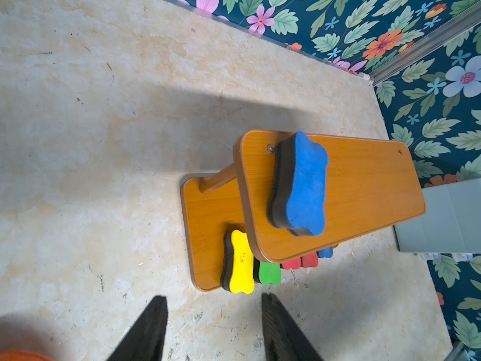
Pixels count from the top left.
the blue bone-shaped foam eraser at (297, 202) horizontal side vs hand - Right.
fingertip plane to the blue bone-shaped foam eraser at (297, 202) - 2.4 inches.
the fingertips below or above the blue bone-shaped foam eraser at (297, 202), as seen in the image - Below.
